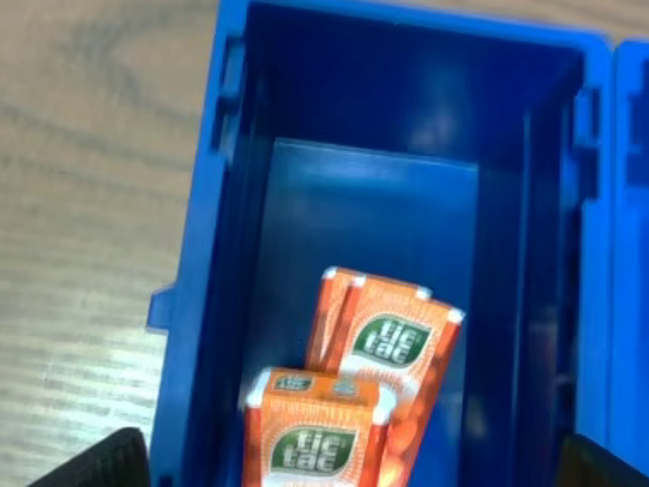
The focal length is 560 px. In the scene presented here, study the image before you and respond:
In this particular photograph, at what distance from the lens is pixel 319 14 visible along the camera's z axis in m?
0.14

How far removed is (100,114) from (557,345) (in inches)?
7.24

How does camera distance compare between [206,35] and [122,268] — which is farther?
[206,35]

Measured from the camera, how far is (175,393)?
118 millimetres

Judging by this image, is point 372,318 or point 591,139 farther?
point 372,318

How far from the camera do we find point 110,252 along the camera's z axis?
208mm

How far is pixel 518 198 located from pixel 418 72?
0.164ft

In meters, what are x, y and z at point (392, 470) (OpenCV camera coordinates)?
(0.020, 0.067, 0.160)

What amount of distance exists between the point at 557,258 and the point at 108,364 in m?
0.15

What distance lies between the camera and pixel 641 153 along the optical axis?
19.1 cm

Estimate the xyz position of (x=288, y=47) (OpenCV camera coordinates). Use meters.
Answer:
(-0.010, -0.055, 0.157)

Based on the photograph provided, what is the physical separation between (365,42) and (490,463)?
0.424 feet

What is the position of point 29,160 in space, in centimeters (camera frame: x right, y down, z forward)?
(-11.2, -3.1, 21.4)

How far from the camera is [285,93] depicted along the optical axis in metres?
0.18

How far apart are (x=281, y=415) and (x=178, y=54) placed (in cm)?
15.4

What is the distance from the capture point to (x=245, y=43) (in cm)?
14.0

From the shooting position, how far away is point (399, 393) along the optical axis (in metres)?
0.16

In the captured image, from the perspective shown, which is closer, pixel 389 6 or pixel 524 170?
pixel 389 6

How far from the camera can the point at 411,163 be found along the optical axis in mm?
220

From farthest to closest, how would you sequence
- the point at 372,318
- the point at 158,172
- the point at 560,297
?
the point at 158,172
the point at 372,318
the point at 560,297

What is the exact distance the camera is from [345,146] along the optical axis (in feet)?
0.72

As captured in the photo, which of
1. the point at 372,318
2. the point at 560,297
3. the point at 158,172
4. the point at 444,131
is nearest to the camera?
the point at 560,297

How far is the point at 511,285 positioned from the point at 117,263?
140 millimetres
